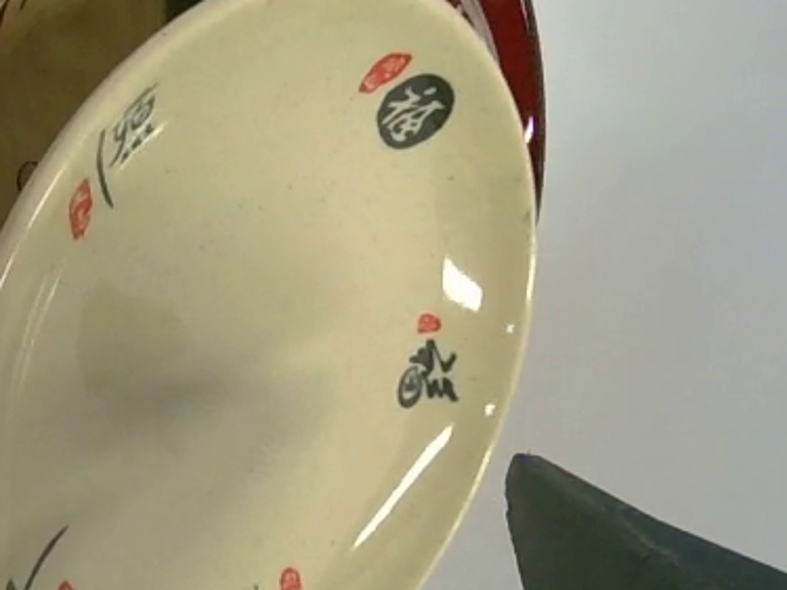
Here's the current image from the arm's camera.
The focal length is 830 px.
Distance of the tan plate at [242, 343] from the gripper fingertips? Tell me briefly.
About 0.02 m straight-line.
